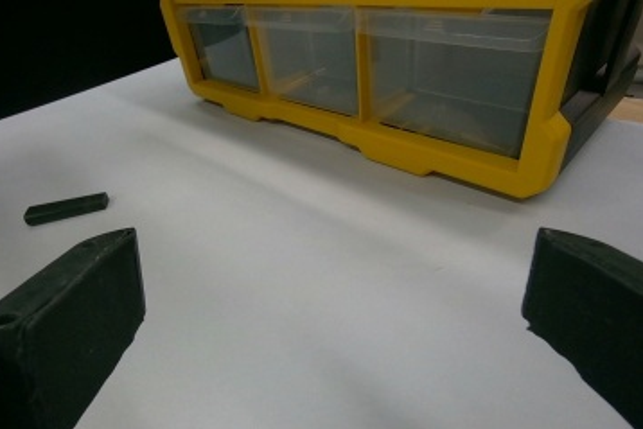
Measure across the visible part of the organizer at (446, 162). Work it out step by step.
True size ≈ 37.2 cm
Edge pixels: (205, 99), (620, 99)
Apparent size = 620 - 205 = 415 px
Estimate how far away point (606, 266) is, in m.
0.074
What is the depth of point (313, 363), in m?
0.172
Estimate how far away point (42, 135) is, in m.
0.450
